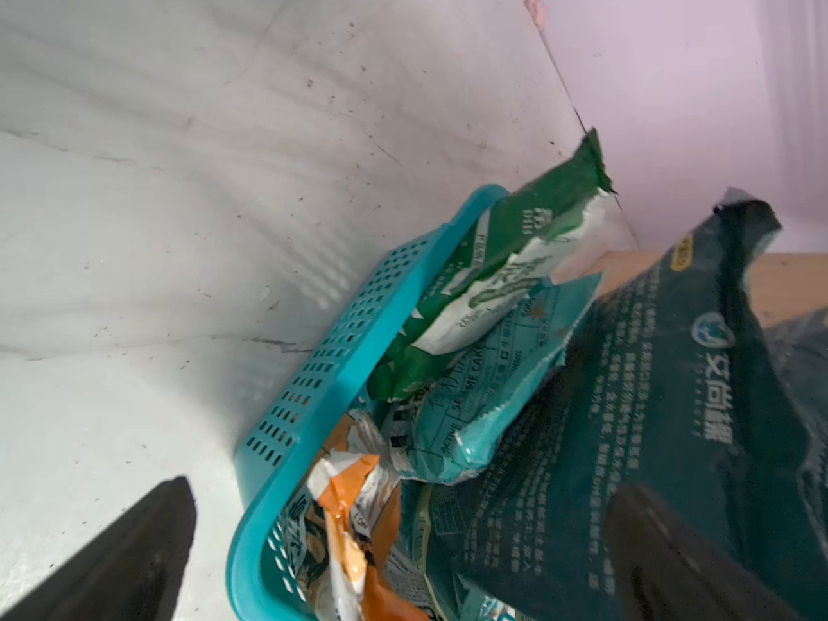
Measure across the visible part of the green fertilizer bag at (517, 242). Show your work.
Actual span ≈ 20.7 cm
Opposite edges: (368, 383), (602, 163)
Span in the image = sqrt((602 - 368)^2 + (383 - 163)^2) = 321 px
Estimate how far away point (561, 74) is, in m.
0.54
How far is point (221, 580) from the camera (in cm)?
27.6
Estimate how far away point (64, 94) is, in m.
0.22
